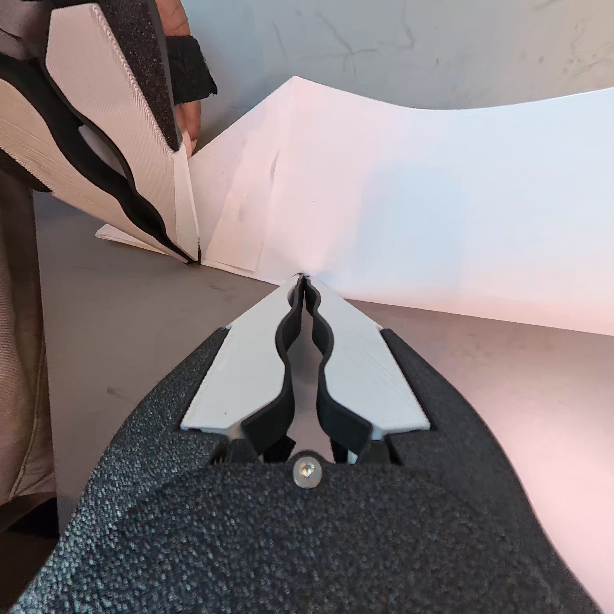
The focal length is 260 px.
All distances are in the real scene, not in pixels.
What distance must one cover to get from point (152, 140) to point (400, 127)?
0.12 m

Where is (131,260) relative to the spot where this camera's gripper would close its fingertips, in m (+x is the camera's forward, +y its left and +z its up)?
(0.015, 0.115, 0.016)

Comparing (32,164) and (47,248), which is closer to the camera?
(32,164)

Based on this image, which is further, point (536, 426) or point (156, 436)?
point (536, 426)

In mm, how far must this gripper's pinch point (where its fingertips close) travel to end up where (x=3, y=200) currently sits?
208

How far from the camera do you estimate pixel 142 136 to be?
100 mm

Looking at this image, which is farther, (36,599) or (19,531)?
(19,531)

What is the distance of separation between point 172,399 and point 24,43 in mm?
135

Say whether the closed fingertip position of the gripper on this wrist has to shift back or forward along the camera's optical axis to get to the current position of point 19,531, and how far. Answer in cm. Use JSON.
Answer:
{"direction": "forward", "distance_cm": 12.7}

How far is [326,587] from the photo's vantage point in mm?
39

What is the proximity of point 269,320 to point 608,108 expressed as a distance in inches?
7.71

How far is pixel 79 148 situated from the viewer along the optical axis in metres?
0.11

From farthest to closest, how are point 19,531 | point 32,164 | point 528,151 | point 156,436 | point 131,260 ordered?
point 19,531 → point 131,260 → point 528,151 → point 32,164 → point 156,436

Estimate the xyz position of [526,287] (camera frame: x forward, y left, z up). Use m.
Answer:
(0.140, -0.119, 0.010)

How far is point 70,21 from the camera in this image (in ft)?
0.25

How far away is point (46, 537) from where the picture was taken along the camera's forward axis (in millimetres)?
279

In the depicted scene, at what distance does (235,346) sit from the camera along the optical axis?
88 mm

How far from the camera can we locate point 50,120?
93mm

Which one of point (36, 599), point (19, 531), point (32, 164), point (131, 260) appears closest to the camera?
point (36, 599)

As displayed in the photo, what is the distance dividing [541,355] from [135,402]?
25.1 centimetres

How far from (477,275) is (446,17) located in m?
0.13

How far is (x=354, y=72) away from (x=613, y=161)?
0.14 m

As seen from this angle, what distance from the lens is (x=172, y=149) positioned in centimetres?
10.6

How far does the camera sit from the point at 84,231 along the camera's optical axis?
17.0 centimetres

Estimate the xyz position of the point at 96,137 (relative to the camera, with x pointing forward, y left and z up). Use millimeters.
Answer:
(120, 98, 79)

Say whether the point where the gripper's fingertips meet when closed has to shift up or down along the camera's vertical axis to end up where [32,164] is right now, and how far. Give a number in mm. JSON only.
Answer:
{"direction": "up", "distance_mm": 41}

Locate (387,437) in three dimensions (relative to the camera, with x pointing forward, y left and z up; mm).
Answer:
(62, -19, -32)
